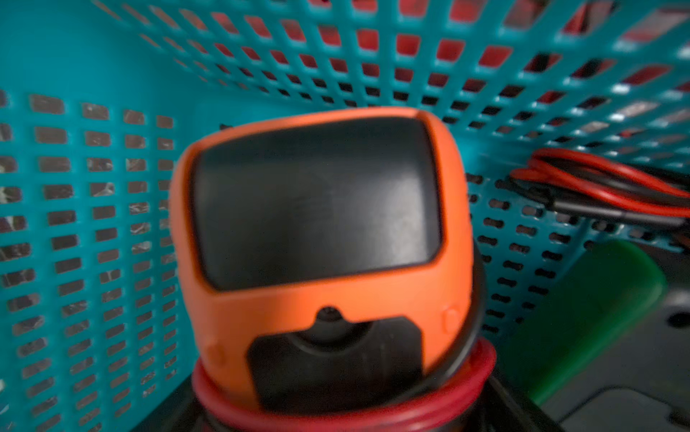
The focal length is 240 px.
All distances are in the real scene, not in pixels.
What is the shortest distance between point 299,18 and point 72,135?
0.10 metres

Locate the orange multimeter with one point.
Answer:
(317, 224)

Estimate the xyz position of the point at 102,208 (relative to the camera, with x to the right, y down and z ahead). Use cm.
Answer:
(-11.0, -0.3, 10.9)

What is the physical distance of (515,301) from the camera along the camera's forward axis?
129mm

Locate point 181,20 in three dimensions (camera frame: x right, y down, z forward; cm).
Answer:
(-5.3, -5.9, 7.8)

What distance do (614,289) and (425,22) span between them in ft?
0.32

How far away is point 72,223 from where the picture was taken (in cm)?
9.7

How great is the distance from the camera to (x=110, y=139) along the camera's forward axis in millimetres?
102

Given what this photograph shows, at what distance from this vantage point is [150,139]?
0.374ft

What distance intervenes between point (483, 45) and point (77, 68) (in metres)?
0.14

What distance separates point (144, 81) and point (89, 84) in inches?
0.74

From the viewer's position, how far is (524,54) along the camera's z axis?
0.206ft

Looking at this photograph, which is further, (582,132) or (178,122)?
(178,122)

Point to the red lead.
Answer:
(335, 417)

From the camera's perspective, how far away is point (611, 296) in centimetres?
7.8

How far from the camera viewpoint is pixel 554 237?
119 mm

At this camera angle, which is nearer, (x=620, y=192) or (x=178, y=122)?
(x=620, y=192)

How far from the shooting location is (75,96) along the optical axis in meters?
0.09
